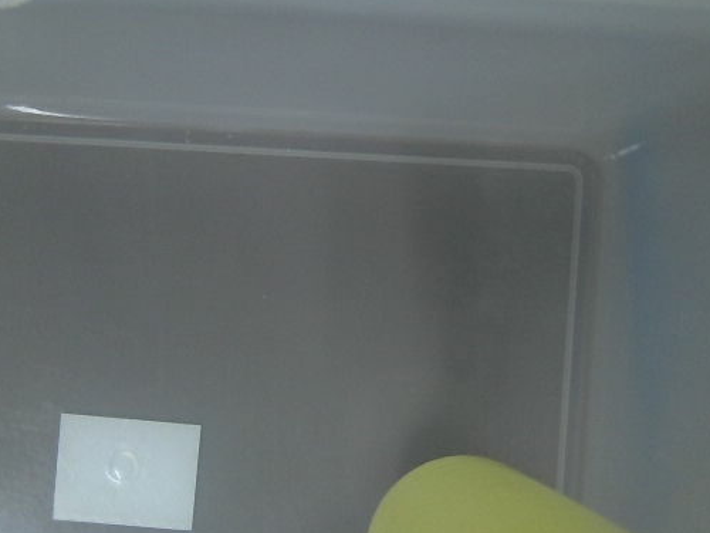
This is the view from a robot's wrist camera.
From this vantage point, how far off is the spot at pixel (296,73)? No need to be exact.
171 mm.
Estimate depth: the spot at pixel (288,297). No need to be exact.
212 mm.
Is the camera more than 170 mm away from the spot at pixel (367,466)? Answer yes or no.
Yes.
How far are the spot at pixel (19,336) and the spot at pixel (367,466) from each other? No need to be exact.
119 mm.
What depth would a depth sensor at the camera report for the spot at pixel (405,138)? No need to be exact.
214 mm.
